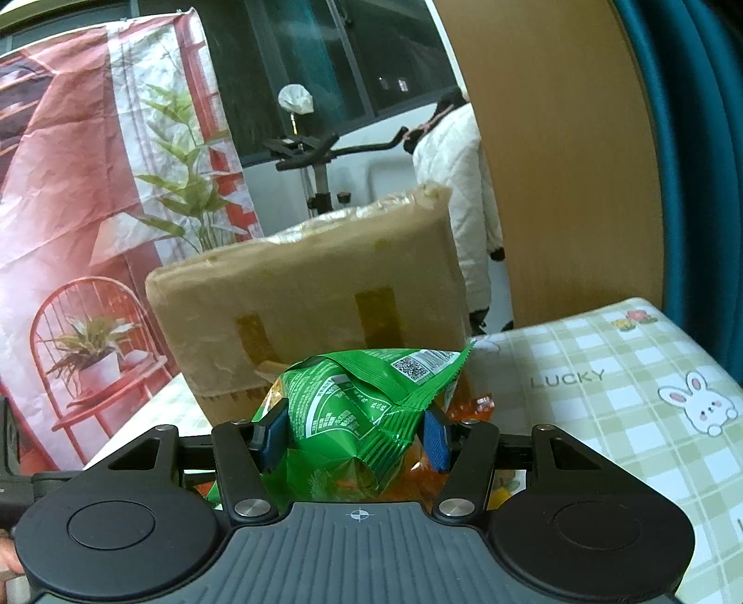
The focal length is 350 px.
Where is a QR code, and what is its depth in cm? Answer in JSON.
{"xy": [406, 365], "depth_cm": 14.3}
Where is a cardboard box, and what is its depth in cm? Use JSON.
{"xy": [372, 275], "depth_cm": 23.8}
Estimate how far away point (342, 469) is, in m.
0.11
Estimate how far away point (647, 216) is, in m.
0.38
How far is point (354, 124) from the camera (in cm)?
143.6
